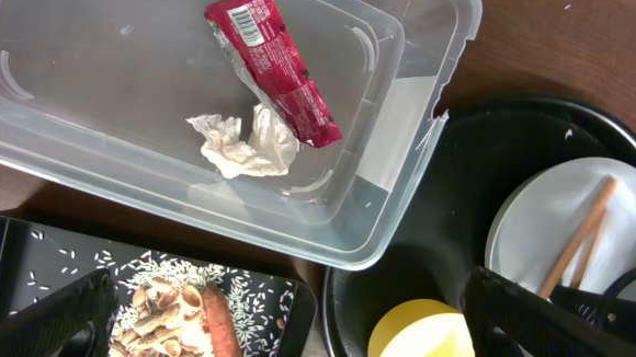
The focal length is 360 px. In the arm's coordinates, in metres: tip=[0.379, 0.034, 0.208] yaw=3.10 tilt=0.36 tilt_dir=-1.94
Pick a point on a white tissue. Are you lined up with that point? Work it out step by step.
White tissue: pixel (261, 158)
Going straight down, the gripper lands at: (262, 176)
Gap right in the image ~ -0.002 m
Gap up in the image ~ 0.015 m
Image right, in the arm's axes = (cos(yaw), sin(yaw)) = (cos(3.10), sin(3.10)) = (-0.999, 0.042)
Image up, in the arm's axes = (-sin(yaw), cos(yaw)) = (-0.042, -0.999)
Move = gap right * image right + gap up * image up = -0.002 * (-0.999, 0.042) + 0.015 * (-0.042, -0.999) = (0.001, -0.015) m
Target = tip + move = (0.379, 0.034) + (0.001, -0.015) = (0.380, 0.019) m
Length of the move = sqrt(0.001**2 + (-0.015)**2) = 0.015 m
Lined up (within 0.02 m)? 0.015 < 0.02, so yes
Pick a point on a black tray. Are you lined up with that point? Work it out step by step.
Black tray: pixel (507, 139)
Going straight down, the gripper lands at: (262, 176)
Gap right in the image ~ 0.231 m
Gap up in the image ~ 0.028 m
Image right, in the arm's axes = (cos(yaw), sin(yaw)) = (cos(3.10), sin(3.10)) = (-0.999, 0.042)
Image up, in the arm's axes = (-sin(yaw), cos(yaw)) = (-0.042, -0.999)
Move = gap right * image right + gap up * image up = 0.231 * (-0.999, 0.042) + 0.028 * (-0.042, -0.999) = (-0.232, -0.018) m
Target = tip + move = (0.379, 0.034) + (-0.232, -0.018) = (0.147, 0.016) m
Length of the move = sqrt((-0.232)**2 + (-0.018)**2) = 0.233 m
Lined up (within 0.02 m)? 0.233 >= 0.02, so no
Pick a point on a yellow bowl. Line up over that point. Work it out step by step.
Yellow bowl: pixel (421, 329)
Going straight down, the gripper lands at: (262, 176)
Gap right in the image ~ 0.135 m
Gap up in the image ~ -0.133 m
Image right, in the arm's axes = (cos(yaw), sin(yaw)) = (cos(3.10), sin(3.10)) = (-0.999, 0.042)
Image up, in the arm's axes = (-sin(yaw), cos(yaw)) = (-0.042, -0.999)
Move = gap right * image right + gap up * image up = 0.135 * (-0.999, 0.042) + (-0.133) * (-0.042, -0.999) = (-0.129, 0.139) m
Target = tip + move = (0.379, 0.034) + (-0.129, 0.139) = (0.250, 0.173) m
Length of the move = sqrt((-0.129)**2 + 0.139**2) = 0.190 m
Lined up before the move (within 0.02 m)? 0.190 >= 0.02, so no
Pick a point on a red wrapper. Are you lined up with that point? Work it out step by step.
Red wrapper: pixel (243, 15)
Going straight down, the gripper lands at: (262, 176)
Gap right in the image ~ -0.014 m
Gap up in the image ~ 0.123 m
Image right, in the arm's axes = (cos(yaw), sin(yaw)) = (cos(3.10), sin(3.10)) = (-0.999, 0.042)
Image up, in the arm's axes = (-sin(yaw), cos(yaw)) = (-0.042, -0.999)
Move = gap right * image right + gap up * image up = -0.014 * (-0.999, 0.042) + 0.123 * (-0.042, -0.999) = (0.009, -0.123) m
Target = tip + move = (0.379, 0.034) + (0.009, -0.123) = (0.388, -0.089) m
Length of the move = sqrt(0.009**2 + (-0.123)**2) = 0.123 m
Lined up (within 0.02 m)? 0.123 >= 0.02, so no
